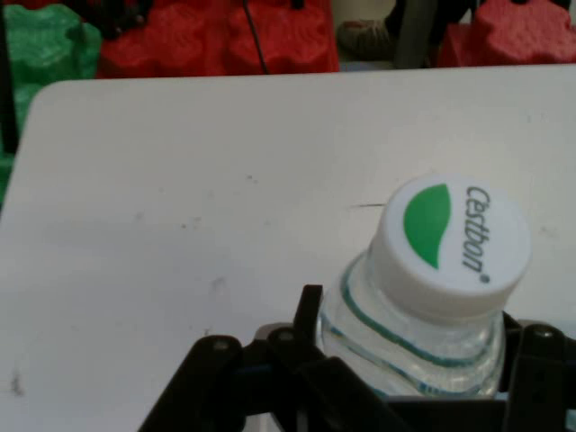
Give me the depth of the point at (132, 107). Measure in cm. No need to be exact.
52
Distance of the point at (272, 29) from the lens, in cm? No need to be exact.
77
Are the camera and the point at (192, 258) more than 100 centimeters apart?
no
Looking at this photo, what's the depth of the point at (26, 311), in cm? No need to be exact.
39
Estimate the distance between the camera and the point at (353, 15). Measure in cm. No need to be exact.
152
